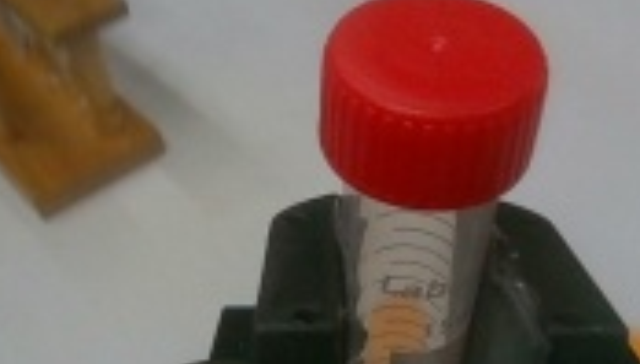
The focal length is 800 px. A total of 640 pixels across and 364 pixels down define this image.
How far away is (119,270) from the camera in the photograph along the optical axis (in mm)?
343

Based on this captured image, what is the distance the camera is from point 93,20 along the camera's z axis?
0.33m

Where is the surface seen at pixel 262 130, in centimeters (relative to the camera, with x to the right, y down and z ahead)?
(-2.8, -2.5, 40.4)

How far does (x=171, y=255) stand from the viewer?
347mm

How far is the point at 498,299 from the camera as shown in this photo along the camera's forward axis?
0.08 m

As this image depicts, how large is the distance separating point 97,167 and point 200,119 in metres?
0.06

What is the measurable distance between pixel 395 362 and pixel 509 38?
38 millimetres

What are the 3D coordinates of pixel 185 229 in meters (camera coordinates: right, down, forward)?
(-0.060, 0.022, 0.357)

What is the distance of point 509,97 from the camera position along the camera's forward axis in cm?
6.3

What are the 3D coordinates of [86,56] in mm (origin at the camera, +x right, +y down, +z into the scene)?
(-101, -54, 348)

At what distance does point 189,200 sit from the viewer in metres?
0.37

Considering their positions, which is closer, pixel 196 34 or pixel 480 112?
pixel 480 112

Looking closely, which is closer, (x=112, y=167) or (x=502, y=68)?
(x=502, y=68)

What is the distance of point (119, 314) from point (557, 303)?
274mm

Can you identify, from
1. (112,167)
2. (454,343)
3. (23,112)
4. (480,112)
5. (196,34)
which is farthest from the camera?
(196,34)

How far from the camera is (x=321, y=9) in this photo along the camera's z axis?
0.48 m

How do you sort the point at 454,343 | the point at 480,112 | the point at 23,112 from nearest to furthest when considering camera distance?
1. the point at 480,112
2. the point at 454,343
3. the point at 23,112

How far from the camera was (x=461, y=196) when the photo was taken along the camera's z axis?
0.07m

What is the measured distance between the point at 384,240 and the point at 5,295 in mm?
298

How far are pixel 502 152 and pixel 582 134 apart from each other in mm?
340

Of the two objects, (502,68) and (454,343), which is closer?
(502,68)

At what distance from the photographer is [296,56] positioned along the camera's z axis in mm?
448

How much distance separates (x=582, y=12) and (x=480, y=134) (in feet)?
1.42
